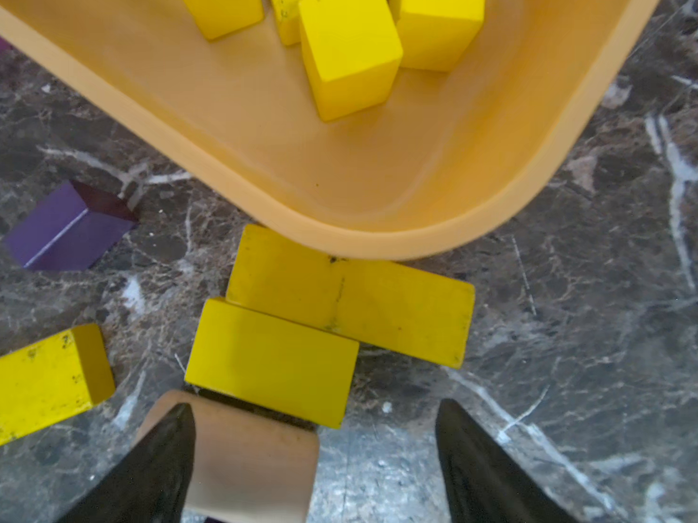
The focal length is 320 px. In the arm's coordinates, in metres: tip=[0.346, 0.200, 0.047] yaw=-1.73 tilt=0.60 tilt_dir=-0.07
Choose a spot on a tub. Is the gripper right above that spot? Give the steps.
Tub: pixel (354, 242)
Going straight down, the gripper lands at: (319, 393)
Offset right in the picture ≈ 0.010 m
Offset up in the picture ≈ 0.046 m
Picture right, in the arm's axes = (cos(yaw), sin(yaw)) = (cos(-1.73), sin(-1.73)) = (-0.159, -0.987)
Picture up, in the arm's axes = (-sin(yaw), cos(yaw)) = (0.987, -0.159)
Move = offset right × picture right + offset up × picture up = 0.010 × (-0.159, -0.987) + 0.046 × (0.987, -0.159) = (0.044, -0.017) m
Goal = tip + move = (0.346, 0.200) + (0.044, -0.017) = (0.390, 0.183) m
Length of the move = √(0.044² + (-0.017)²) = 0.047 m
Lined up (within 0.02 m)? 0.047 ≥ 0.02, so no
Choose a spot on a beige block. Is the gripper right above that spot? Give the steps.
Beige block: pixel (251, 456)
Going straight down, the gripper lands at: (319, 393)
Offset right in the picture ≈ -0.022 m
Offset up in the picture ≈ -0.015 m
Picture right, in the arm's axes = (cos(yaw), sin(yaw)) = (cos(-1.73), sin(-1.73)) = (-0.159, -0.987)
Picture up, in the arm's axes = (-sin(yaw), cos(yaw)) = (0.987, -0.159)
Move = offset right × picture right + offset up × picture up = -0.022 × (-0.159, -0.987) + (-0.015) × (0.987, -0.159) = (-0.011, 0.024) m
Goal = tip + move = (0.346, 0.200) + (-0.011, 0.024) = (0.335, 0.224) m
Length of the move = √((-0.011)² + 0.024²) = 0.026 m
Lined up (within 0.02 m)? 0.026 ≥ 0.02, so no
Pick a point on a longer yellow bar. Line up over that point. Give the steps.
Longer yellow bar: pixel (399, 314)
Going straight down, the gripper lands at: (319, 393)
Offset right in the picture ≈ 0.029 m
Offset up in the picture ≈ 0.027 m
Picture right, in the arm's axes = (cos(yaw), sin(yaw)) = (cos(-1.73), sin(-1.73)) = (-0.159, -0.987)
Picture up, in the arm's axes = (-sin(yaw), cos(yaw)) = (0.987, -0.159)
Move = offset right × picture right + offset up × picture up = 0.029 × (-0.159, -0.987) + 0.027 × (0.987, -0.159) = (0.022, -0.033) m
Goal = tip + move = (0.346, 0.200) + (0.022, -0.033) = (0.368, 0.167) m
Length of the move = √(0.022² + (-0.033)²) = 0.040 m
Already lined up (within 0.02 m)? 0.040 ≥ 0.02, so no
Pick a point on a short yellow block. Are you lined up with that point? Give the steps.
Short yellow block: pixel (270, 363)
Going straight down, the gripper lands at: (319, 393)
Offset right in the picture ≈ -0.019 m
Offset up in the picture ≈ 0.010 m
Picture right, in the arm's axes = (cos(yaw), sin(yaw)) = (cos(-1.73), sin(-1.73)) = (-0.159, -0.987)
Picture up, in the arm's axes = (-sin(yaw), cos(yaw)) = (0.987, -0.159)
Move = offset right × picture right + offset up × picture up = -0.019 × (-0.159, -0.987) + 0.010 × (0.987, -0.159) = (0.013, 0.017) m
Goal = tip + move = (0.346, 0.200) + (0.013, 0.017) = (0.359, 0.217) m
Length of the move = √(0.013² + 0.017²) = 0.021 m
Lined up (within 0.02 m)? 0.021 ≥ 0.02, so no
